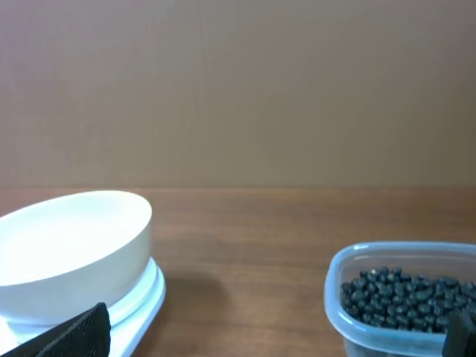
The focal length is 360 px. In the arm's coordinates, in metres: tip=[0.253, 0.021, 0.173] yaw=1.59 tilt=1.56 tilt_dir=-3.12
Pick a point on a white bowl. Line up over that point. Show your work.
White bowl: pixel (53, 259)
Spot straight below the gripper: below the image
Error right in the image ≈ -0.264 m
Error up in the image ≈ 0.249 m
Image right, in the arm's axes = (cos(yaw), sin(yaw)) = (cos(1.59), sin(1.59)) = (-0.019, 1.000)
Image up, in the arm's axes = (-sin(yaw), cos(yaw)) = (-1.000, -0.019)
Move = error right * image right + error up * image up = -0.264 * (-0.019, 1.000) + 0.249 * (-1.000, -0.019) = (-0.244, -0.269) m
New position = tip + move = (0.253, 0.021) + (-0.244, -0.269) = (0.009, -0.248) m
Length of the move = sqrt((-0.244)^2 + (-0.269)^2) = 0.363 m
Lined up already (within 0.02 m)? 0.363 >= 0.02, so no
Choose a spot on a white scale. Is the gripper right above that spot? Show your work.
White scale: pixel (2, 335)
Spot straight below the gripper: below the image
Error right in the image ≈ -0.270 m
Error up in the image ≈ 0.166 m
Image right, in the arm's axes = (cos(yaw), sin(yaw)) = (cos(1.59), sin(1.59)) = (-0.019, 1.000)
Image up, in the arm's axes = (-sin(yaw), cos(yaw)) = (-1.000, -0.019)
Move = error right * image right + error up * image up = -0.270 * (-0.019, 1.000) + 0.166 * (-1.000, -0.019) = (-0.161, -0.273) m
New position = tip + move = (0.253, 0.021) + (-0.161, -0.273) = (0.092, -0.252) m
Length of the move = sqrt((-0.161)^2 + (-0.273)^2) = 0.317 m
Lined up (within 0.02 m)? 0.317 >= 0.02, so no
